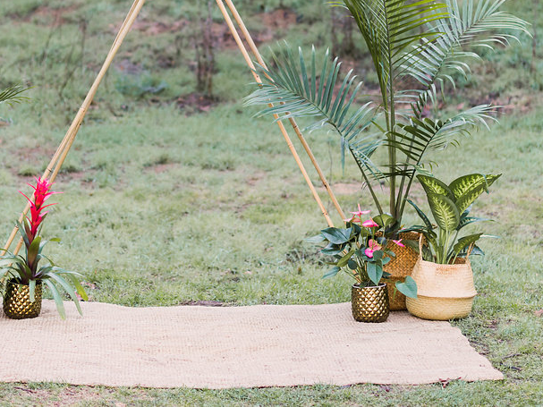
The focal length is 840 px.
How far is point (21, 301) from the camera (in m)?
4.238
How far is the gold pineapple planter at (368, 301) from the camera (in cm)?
425.8
